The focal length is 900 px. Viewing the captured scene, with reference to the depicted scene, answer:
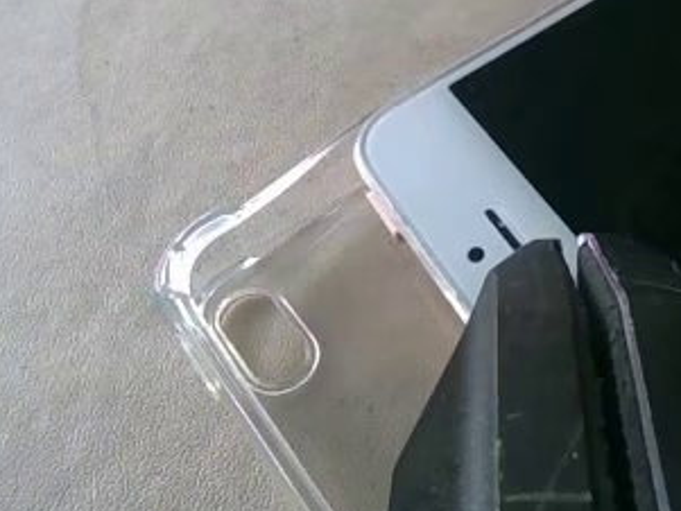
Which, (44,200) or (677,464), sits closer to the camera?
(677,464)

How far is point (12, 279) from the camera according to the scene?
13.6 centimetres

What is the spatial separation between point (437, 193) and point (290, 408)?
0.034 metres

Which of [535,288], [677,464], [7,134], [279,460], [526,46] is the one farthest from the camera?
[7,134]

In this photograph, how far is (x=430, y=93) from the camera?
0.129 m

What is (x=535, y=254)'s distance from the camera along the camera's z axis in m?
0.095

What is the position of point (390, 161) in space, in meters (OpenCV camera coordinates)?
(0.007, -0.013, 0.124)

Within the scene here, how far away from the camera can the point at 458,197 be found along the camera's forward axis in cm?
11.8

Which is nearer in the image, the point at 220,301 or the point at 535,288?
the point at 535,288

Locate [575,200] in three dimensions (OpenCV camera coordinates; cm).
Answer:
(3.0, -0.7, 11.3)

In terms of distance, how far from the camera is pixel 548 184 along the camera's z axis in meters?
0.115

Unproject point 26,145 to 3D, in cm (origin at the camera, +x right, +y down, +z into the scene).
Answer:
(-5.0, -1.8, 15.2)

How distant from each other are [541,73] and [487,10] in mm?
23

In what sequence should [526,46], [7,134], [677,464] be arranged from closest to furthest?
[677,464]
[526,46]
[7,134]

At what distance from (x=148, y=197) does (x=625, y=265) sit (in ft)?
0.263

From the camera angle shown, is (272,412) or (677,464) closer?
(677,464)

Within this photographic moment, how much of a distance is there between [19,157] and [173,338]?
48 mm

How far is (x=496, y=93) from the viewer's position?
4.99 inches

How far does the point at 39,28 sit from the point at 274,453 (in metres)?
0.100

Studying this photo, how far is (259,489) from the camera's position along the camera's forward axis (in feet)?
0.356

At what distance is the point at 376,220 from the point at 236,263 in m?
0.020

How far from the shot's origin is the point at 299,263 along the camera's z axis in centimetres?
12.3

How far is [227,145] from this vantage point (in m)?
0.141
